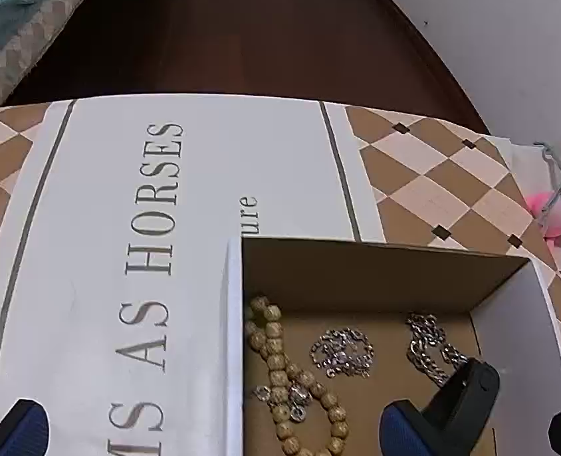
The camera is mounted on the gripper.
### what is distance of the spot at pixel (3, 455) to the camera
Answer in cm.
The depth is 6.6 cm.

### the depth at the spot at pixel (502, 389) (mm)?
210 mm from the camera.

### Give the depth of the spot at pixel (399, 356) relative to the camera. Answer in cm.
Estimated at 22.7 cm.

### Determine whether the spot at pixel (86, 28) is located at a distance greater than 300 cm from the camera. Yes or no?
no

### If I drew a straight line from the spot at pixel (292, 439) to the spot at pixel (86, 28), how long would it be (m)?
About 1.508 m apart.

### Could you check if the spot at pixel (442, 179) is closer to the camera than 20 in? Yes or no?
yes

